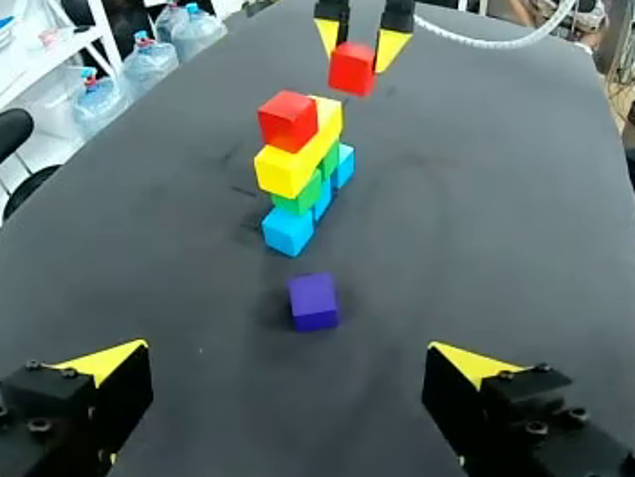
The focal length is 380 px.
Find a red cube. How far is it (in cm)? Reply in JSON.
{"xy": [287, 118], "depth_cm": 24.6}
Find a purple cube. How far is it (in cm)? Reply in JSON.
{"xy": [311, 291], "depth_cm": 26.0}
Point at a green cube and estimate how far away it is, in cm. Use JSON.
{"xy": [298, 205], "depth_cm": 29.0}
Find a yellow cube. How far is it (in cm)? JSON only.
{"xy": [282, 172], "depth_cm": 26.3}
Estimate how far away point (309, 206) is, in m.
0.307
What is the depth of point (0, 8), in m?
1.280
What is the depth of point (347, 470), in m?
0.198
